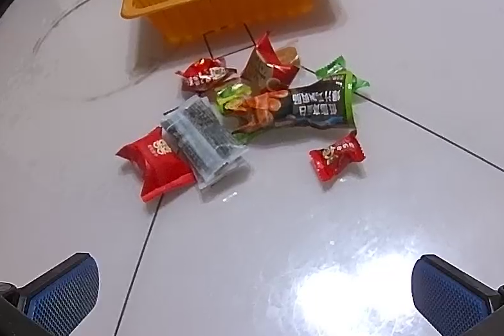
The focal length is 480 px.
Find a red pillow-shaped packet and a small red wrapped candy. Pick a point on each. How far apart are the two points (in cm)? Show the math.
Red pillow-shaped packet: pixel (153, 163), depth ~ 37.8 cm
Small red wrapped candy: pixel (337, 157), depth ~ 35.9 cm
Offset in the image plane ~ 14.3 cm
Depth offset = 37.8 - 35.9 = 1.9 cm
Distance = sqrt(offset in the image plane**2 + depth offset**2) = sqrt(14.3**2 + 1.9**2) = 14.4 cm
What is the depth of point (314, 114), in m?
0.38
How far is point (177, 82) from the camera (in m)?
0.47
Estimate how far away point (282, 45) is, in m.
0.47
